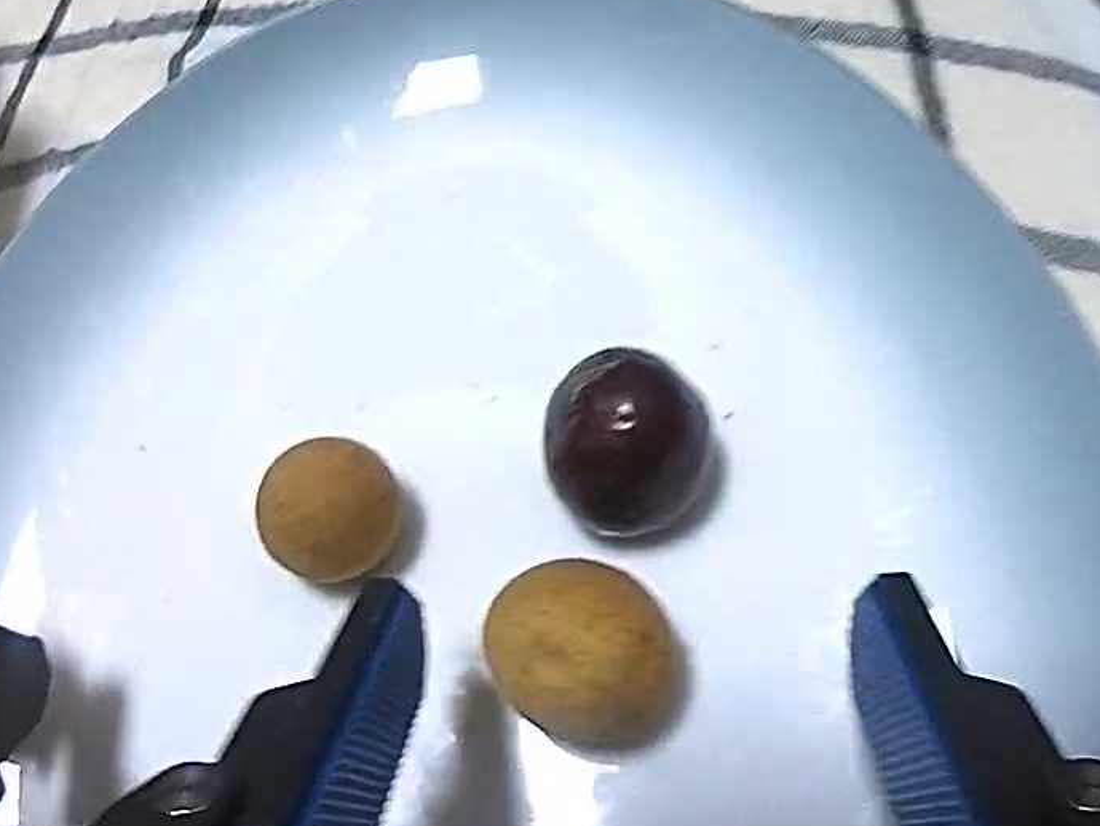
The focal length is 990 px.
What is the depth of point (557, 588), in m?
0.132
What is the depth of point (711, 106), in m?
0.193
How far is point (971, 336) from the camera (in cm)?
15.9
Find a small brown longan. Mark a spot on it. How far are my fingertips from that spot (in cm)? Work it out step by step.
Where the fingertips would meet: pixel (643, 609), depth ≈ 12.9 cm
Small brown longan: pixel (331, 505), depth ≈ 14.5 cm
Forward = object depth − fingertip depth = 14.5 − 12.9 = 1.6 cm
Right of the fingertips ≈ -4.8 cm
Down from the fingertips ≈ -1.1 cm
Straight-line distance = √(forward² + right² + down²) = √(1.6² + (-4.8)² + (-1.1)²) = 5.2 cm
